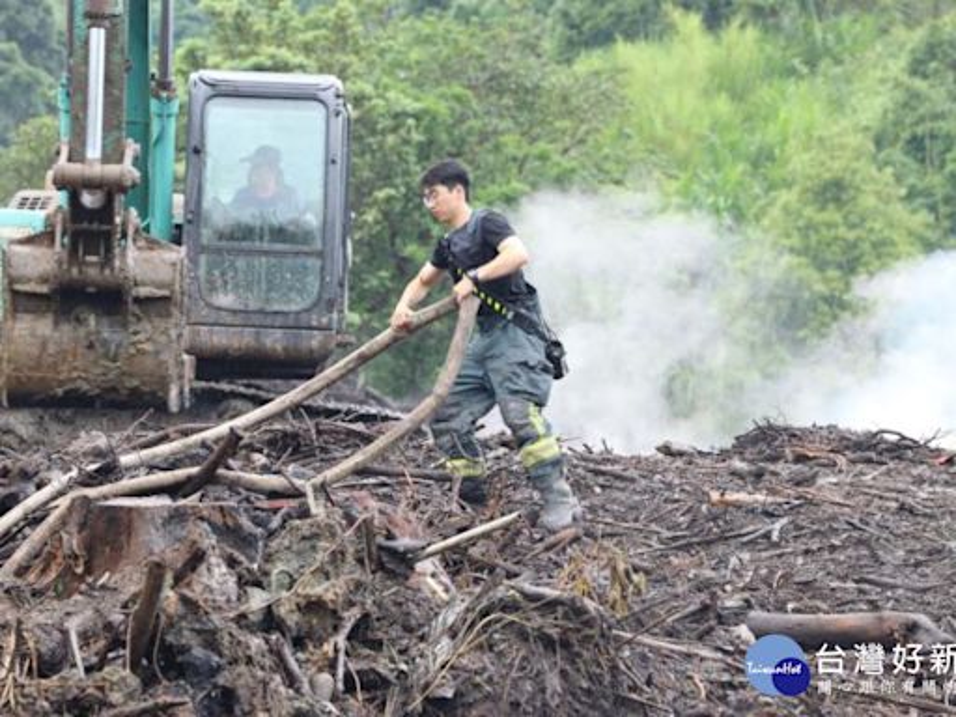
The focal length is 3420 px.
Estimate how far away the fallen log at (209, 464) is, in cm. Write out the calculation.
Endpoints: (239, 432), (183, 498)
Real size ≈ 28.9 cm
Size in the image = √((239 − 183)² + (498 − 432)²) = 87 px
Depth = focal length × real size / size in the image = 3420 × 28.9 / 87 = 1136.1 cm
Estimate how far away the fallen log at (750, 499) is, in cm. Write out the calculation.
Endpoints: (708, 498), (792, 500)
Real size ≈ 38.0 cm
Size in the image = √((792 − 708)² + (500 − 498)²) = 84 px
Depth = focal length × real size / size in the image = 3420 × 38.0 / 84 = 1547.1 cm
